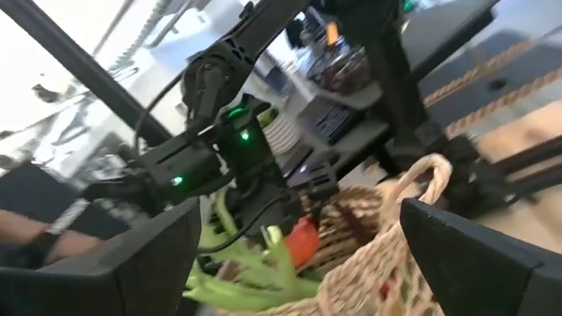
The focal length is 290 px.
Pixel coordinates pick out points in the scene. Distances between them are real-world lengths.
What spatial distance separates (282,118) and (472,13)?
2.094 feet

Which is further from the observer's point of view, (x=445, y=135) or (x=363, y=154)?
(x=363, y=154)

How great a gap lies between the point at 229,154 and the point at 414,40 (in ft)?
2.483

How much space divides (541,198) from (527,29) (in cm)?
261.2

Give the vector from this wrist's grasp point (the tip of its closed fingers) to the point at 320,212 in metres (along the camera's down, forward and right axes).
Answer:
(0.054, 0.283, 0.047)

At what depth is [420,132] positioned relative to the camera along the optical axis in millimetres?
430

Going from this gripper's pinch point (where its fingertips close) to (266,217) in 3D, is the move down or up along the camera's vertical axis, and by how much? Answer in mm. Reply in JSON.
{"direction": "down", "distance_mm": 44}

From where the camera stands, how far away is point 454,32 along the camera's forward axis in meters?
0.695

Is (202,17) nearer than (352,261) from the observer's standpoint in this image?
No

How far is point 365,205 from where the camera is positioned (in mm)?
454

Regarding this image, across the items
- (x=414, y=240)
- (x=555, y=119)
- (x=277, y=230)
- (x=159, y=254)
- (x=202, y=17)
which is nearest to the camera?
(x=159, y=254)

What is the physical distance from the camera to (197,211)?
0.100 metres

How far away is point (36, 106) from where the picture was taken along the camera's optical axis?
3.723 m

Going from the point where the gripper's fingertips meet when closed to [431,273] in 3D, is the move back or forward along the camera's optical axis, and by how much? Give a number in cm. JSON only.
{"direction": "back", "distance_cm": 2.0}

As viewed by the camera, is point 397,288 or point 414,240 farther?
point 397,288

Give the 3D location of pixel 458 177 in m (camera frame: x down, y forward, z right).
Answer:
(0.028, 0.459, 0.293)

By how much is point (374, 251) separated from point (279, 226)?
0.101 meters

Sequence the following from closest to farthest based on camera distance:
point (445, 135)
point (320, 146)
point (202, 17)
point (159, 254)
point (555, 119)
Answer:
point (159, 254), point (445, 135), point (555, 119), point (320, 146), point (202, 17)

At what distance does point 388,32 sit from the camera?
380mm

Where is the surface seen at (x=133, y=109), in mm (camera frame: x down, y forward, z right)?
(-87, 484, -247)

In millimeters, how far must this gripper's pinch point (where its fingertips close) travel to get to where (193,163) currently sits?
209

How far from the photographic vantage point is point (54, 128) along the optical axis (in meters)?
4.095

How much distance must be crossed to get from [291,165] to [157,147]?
0.676m

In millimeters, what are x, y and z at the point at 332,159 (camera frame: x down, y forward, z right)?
(-3, 781, 147)

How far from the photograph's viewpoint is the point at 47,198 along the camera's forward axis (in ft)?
5.967

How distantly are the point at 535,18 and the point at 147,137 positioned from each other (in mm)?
3055

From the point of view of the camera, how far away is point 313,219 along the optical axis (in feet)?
1.306
